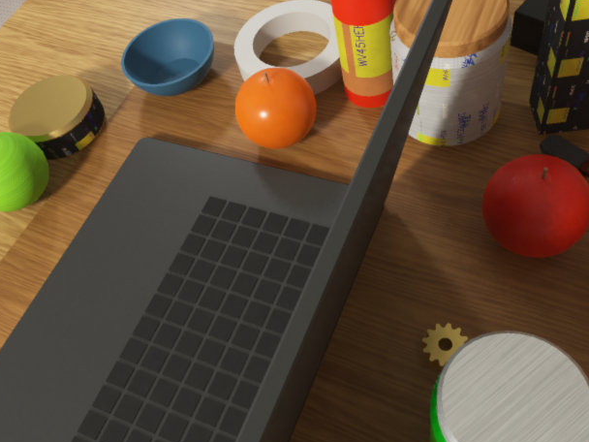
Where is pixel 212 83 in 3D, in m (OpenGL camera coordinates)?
(-0.081, 0.136, -0.603)

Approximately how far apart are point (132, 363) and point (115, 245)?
0.11 metres

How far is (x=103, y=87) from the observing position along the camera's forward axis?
63.0cm

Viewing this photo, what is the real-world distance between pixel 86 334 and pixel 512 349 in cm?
32.6

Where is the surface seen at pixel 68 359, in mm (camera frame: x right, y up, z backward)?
(-169, -103, -455)

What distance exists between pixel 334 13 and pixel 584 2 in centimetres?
18.0

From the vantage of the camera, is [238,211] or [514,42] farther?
[514,42]

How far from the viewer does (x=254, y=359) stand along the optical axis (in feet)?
1.40

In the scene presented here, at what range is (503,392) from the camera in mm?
251

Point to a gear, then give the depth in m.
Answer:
(440,339), 0.411 m

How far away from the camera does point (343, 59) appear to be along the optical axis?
51.6 cm

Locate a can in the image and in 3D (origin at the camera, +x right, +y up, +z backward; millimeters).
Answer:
[58,115], at (-220, 98, -567)

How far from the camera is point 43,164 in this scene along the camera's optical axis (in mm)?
539

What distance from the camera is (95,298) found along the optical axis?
480 mm

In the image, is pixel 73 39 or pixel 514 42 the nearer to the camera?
pixel 514 42

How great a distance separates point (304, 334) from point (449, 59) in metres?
0.29

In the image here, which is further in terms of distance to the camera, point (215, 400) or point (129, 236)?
point (129, 236)

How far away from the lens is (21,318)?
48.2 centimetres

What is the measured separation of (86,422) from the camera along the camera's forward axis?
0.42m

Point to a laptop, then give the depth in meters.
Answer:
(197,299), 0.461 meters
